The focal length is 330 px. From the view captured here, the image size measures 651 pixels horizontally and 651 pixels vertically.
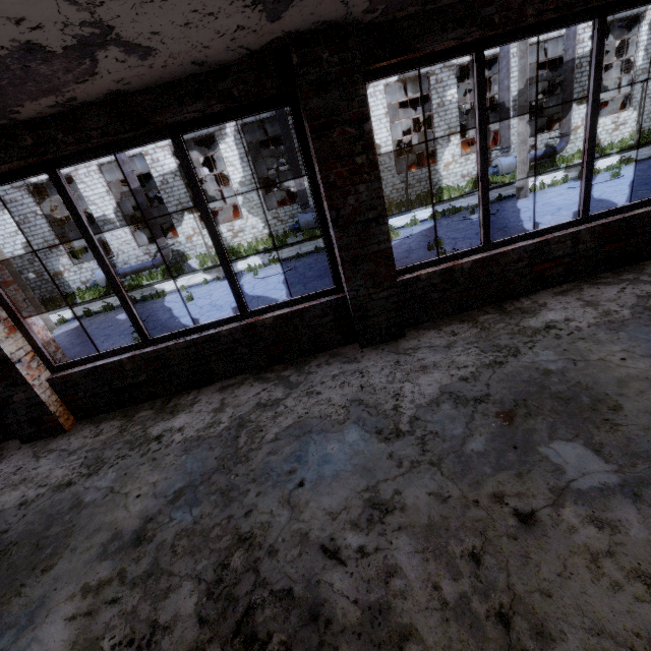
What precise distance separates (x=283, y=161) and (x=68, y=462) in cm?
6268

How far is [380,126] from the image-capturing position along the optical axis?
2056cm

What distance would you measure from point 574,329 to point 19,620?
206 inches

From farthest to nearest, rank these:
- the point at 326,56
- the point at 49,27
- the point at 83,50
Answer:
the point at 326,56
the point at 83,50
the point at 49,27

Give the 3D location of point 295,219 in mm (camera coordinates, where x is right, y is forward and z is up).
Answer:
(-2047, 22203, 7251)

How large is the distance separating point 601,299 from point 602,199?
1082 cm

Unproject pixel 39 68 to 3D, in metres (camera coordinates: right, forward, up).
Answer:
(-1.93, 2.19, 1.73)

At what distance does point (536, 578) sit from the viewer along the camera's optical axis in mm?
1703

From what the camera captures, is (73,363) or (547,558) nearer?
(547,558)

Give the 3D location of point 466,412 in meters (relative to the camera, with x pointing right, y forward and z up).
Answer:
(1.22, 2.82, -0.75)

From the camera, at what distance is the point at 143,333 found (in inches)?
161

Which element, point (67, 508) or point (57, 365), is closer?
point (67, 508)

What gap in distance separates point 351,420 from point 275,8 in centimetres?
327

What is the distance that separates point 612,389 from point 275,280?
37.0 feet

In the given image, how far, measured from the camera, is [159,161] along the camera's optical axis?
784 inches

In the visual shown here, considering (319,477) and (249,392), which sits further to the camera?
(249,392)

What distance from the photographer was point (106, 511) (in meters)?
2.84

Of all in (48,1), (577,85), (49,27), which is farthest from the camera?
(577,85)

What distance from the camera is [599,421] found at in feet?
7.94

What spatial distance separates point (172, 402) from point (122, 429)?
0.61 meters

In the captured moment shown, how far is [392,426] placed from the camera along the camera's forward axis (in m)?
2.88

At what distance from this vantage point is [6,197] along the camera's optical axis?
1977 cm

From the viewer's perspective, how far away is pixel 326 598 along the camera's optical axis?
1.86 m
